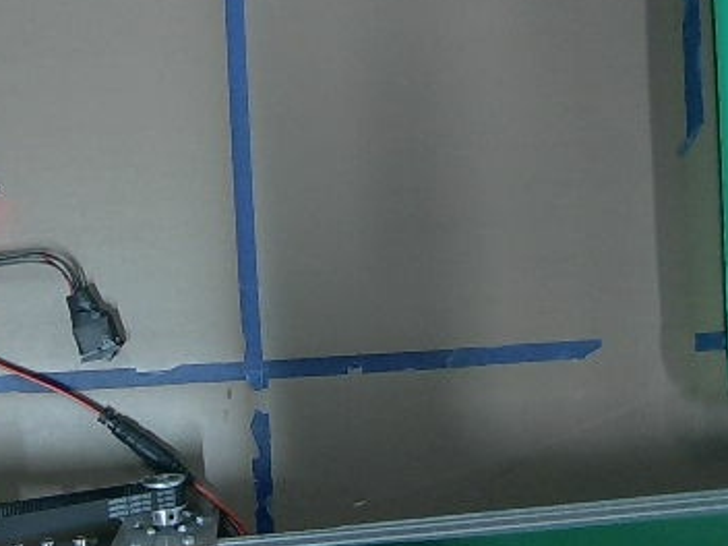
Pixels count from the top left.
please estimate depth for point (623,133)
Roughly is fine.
21 in
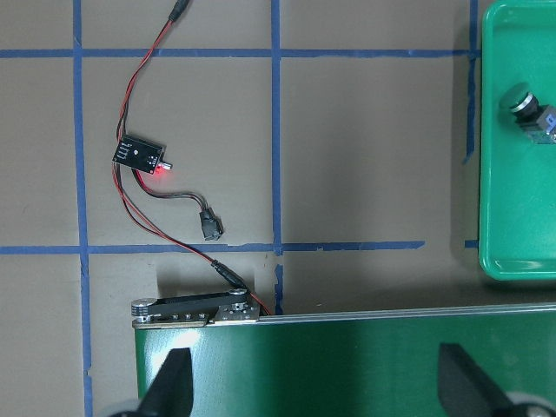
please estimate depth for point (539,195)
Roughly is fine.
20 in
